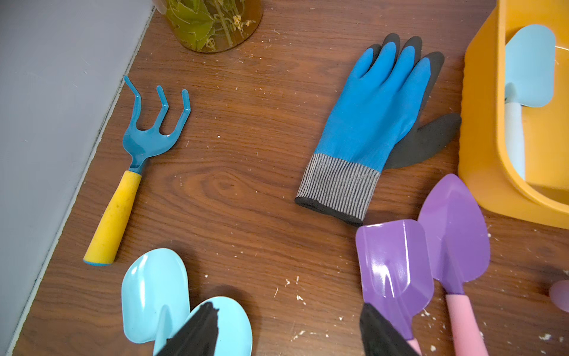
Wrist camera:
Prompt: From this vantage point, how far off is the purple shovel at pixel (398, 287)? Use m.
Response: 0.20 m

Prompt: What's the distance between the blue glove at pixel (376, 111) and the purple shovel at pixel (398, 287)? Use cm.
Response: 18 cm

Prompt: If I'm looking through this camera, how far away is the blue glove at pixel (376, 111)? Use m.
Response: 0.24 m

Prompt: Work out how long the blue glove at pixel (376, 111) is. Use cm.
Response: 24 cm

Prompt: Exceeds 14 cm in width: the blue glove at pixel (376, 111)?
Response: no

